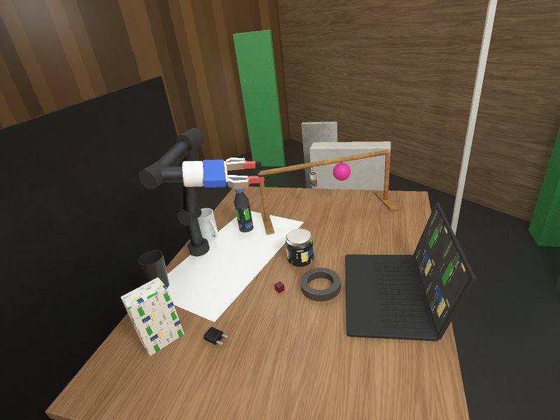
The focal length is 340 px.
Does the cup at pixel (154, 267) appear closer to the camera than point (368, 230) in this picture? True or false?
Answer: True
What is the direct line distance between the charger at pixel (214, 336) and the mug at pixel (208, 225)? Answer in a sentence.
Answer: The straight-line distance between the charger at pixel (214, 336) and the mug at pixel (208, 225) is 0.469 metres.
Which would the camera see as farther away: the mug at pixel (208, 225) or the charger at pixel (214, 336)? Answer in a sentence.
Answer: When the mug at pixel (208, 225) and the charger at pixel (214, 336) are compared by camera distance, the farther is the mug.
